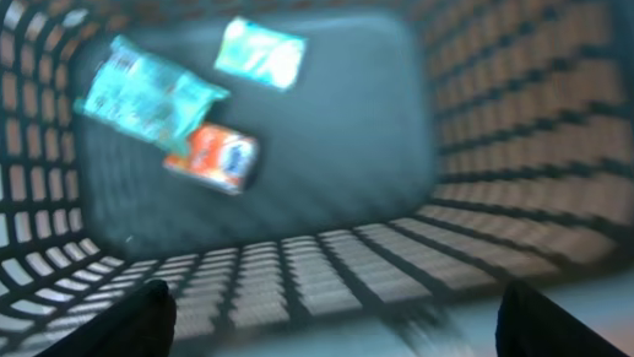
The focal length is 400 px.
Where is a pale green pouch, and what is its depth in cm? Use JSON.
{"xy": [148, 97], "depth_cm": 37.6}
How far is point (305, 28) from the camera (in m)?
0.421
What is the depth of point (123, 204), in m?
0.387
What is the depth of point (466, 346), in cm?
16.7
